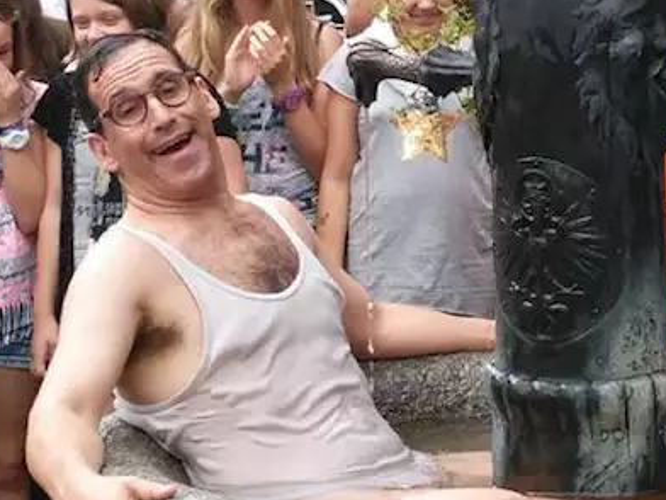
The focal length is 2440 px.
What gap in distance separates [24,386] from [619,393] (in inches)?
102

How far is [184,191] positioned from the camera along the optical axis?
4.14 meters

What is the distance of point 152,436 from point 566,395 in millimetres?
701

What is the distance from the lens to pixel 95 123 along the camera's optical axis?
4248mm

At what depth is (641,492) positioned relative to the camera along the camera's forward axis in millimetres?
3836

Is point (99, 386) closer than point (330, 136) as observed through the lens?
Yes

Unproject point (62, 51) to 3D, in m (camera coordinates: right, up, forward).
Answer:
(-0.71, 0.52, 6.48)

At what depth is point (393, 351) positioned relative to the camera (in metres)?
4.56

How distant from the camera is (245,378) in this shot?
4030mm

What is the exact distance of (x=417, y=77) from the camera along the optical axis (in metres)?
4.06

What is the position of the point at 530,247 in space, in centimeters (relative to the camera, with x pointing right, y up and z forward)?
(31, 0, 378)

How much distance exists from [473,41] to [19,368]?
2.48 meters

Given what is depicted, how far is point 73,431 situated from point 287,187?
8.03ft

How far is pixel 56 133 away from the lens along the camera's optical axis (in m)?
6.25

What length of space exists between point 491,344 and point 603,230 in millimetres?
867

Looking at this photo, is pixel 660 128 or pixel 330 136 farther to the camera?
pixel 330 136

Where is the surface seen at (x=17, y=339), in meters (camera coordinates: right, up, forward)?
(-0.77, -0.22, 6.06)

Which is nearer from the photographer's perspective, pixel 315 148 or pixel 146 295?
pixel 146 295

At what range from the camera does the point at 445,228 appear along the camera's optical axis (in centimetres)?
564

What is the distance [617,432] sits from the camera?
12.5ft

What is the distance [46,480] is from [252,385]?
54 centimetres
